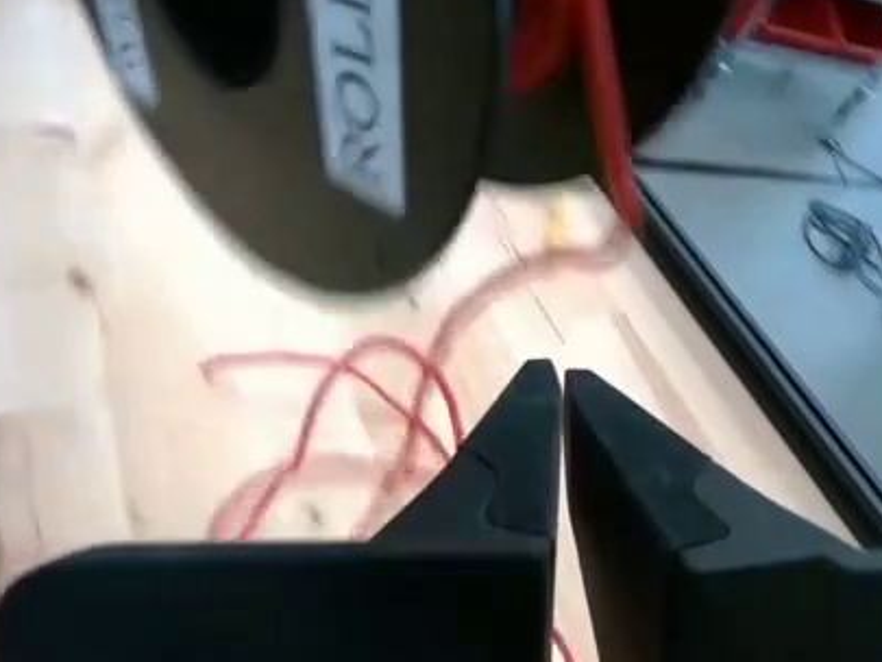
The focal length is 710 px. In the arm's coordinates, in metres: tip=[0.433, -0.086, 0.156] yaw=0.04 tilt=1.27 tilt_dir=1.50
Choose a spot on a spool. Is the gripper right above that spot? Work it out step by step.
Spool: pixel (319, 55)
Going straight down, the gripper lands: below the image
Gap right in the image ≈ -0.045 m
Gap up in the image ≈ -0.019 m (measured parallel to the ground, though from here the point appears above the landing spot)
Image right, in the arm's axes = (cos(yaw), sin(yaw)) = (cos(0.04), sin(0.04)) = (0.999, 0.040)
Image up, in the arm's axes = (-sin(yaw), cos(yaw)) = (-0.040, 0.999)
Move = gap right × image right + gap up × image up = -0.045 × (0.999, 0.040) + (-0.019) × (-0.040, 0.999) = (-0.044, -0.021) m
Goal = tip + move = (0.433, -0.086) + (-0.044, -0.021) = (0.389, -0.107) m
Distance to move = √((-0.044)² + (-0.021)²) = 0.049 m
Lined up (within 0.02 m)? 0.049 ≥ 0.02, so no
